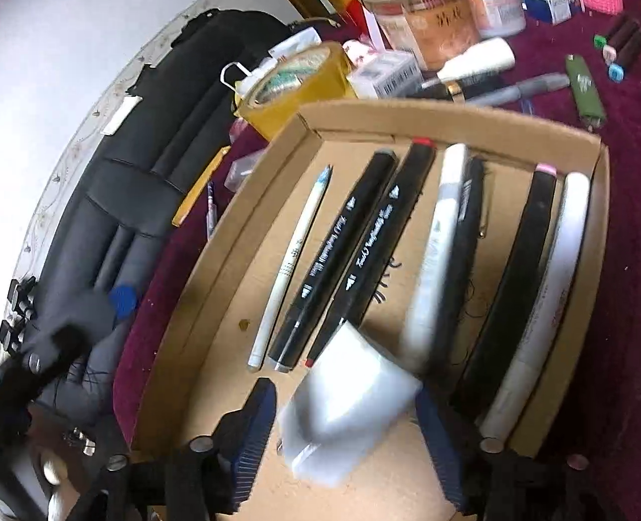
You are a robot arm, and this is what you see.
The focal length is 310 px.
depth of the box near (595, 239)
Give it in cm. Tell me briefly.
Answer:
The box near (595, 239) has a depth from the camera of 8.6 cm.
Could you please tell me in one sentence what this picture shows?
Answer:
It shows a gripper reaching over a shallow cardboard box of markers and pens on a dark maroon cloth, with assorted items and a black chair around it.
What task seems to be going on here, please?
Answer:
The gripper seems to be picking up or placing a white object in the cardboard box.
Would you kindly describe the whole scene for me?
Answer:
A shallow cardboard box holding several black and white markers and a pen sits on a dark maroon cloth, with a white object between the black gripper's jaws at the front. Behind the box are a roll of yellowish tape, a small white box, more markers and some containers. A black padded chair stands to the left on a light floor.
